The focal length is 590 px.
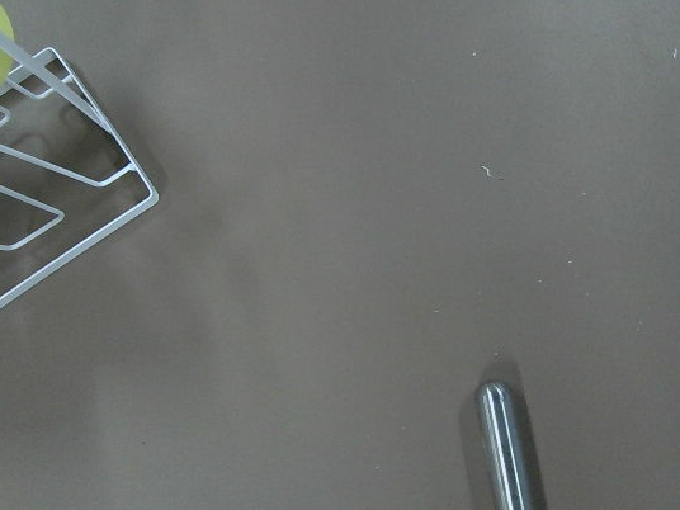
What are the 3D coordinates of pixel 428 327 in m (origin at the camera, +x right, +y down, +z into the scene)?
(0.060, 0.050, 0.400)

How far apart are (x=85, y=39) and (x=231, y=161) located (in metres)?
0.140

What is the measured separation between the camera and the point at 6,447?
15.55 inches

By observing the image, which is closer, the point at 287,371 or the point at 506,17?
the point at 287,371

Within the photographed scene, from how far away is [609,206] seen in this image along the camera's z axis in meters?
0.408

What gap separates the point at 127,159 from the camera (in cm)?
41.4

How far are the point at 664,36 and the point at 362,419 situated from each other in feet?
1.146

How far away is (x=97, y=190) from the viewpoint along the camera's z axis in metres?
0.412

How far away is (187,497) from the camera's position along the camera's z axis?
1.278 feet

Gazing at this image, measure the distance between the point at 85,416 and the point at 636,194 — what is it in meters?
0.405

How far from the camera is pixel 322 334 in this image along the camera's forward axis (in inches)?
15.78

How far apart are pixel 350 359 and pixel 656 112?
27.9 cm

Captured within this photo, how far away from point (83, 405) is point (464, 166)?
1.003 feet

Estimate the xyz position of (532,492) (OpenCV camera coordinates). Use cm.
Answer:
(12.3, 15.3, 37.8)

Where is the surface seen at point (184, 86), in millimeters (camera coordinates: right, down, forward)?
(-111, -120, 422)

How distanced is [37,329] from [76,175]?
0.367 feet

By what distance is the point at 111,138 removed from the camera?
41.6 cm

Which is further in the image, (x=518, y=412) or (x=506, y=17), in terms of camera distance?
(x=506, y=17)

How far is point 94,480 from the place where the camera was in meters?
0.392

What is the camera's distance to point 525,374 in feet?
1.299
